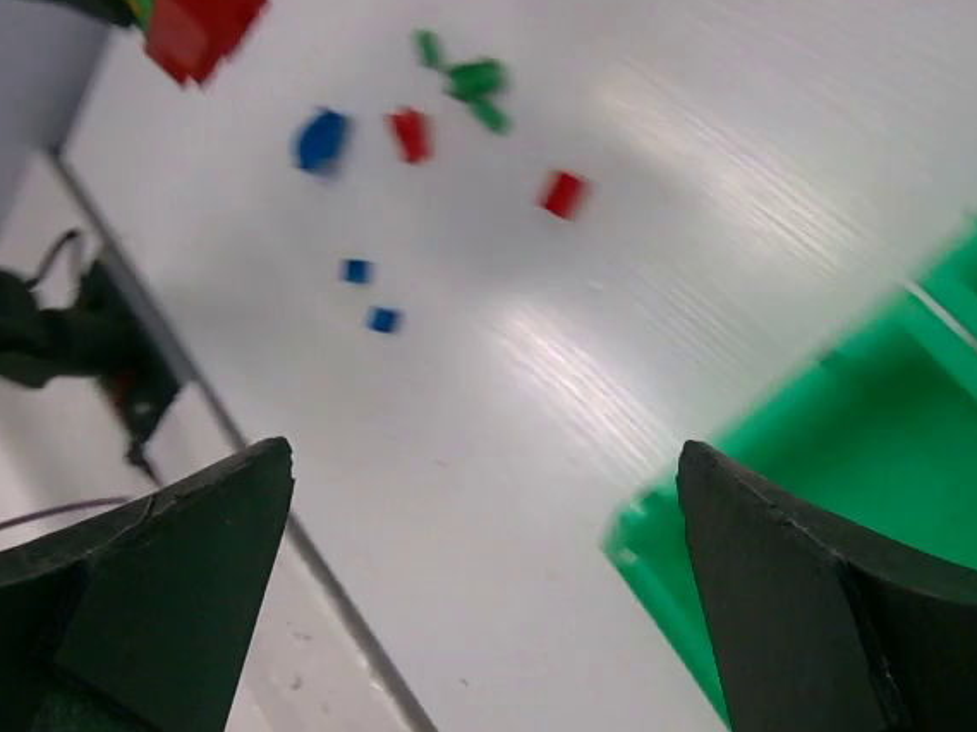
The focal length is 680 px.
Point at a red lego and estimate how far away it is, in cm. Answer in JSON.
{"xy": [564, 193], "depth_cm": 39.3}
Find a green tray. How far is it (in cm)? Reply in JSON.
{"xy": [907, 421], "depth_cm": 29.8}
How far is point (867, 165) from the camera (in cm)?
31.2
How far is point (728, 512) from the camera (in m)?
0.114
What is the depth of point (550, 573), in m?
0.392
